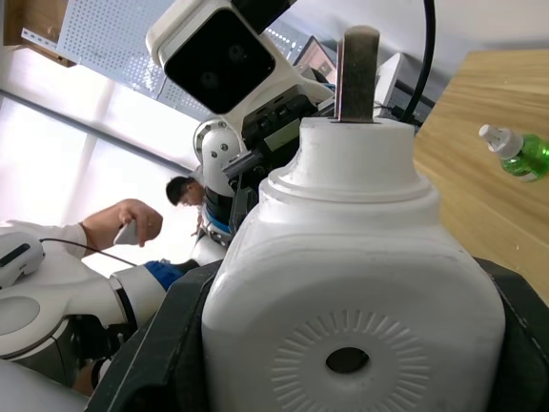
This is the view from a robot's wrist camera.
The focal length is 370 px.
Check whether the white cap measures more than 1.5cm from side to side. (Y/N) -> Y
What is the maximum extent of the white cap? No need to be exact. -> It comes to about 5cm.
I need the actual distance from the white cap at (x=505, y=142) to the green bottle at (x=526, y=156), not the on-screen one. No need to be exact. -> Approximately 3cm.
